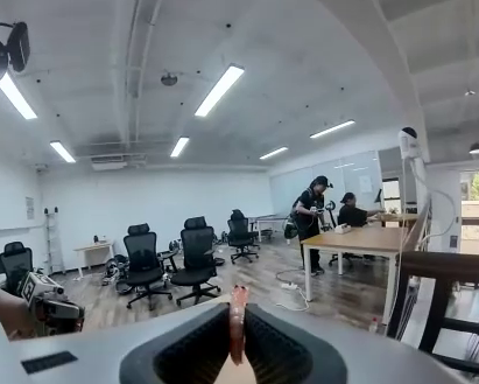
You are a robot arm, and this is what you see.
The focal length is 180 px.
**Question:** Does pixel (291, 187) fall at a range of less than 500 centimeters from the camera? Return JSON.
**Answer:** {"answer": false}

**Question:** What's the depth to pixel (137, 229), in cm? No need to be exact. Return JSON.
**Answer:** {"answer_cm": 252}

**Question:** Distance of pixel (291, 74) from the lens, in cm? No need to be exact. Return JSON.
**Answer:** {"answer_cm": 323}

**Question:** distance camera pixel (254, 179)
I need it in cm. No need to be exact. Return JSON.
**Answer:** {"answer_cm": 725}

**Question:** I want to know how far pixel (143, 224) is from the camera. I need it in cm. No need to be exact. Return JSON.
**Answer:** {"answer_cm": 259}

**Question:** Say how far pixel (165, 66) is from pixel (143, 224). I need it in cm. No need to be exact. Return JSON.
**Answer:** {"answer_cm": 265}

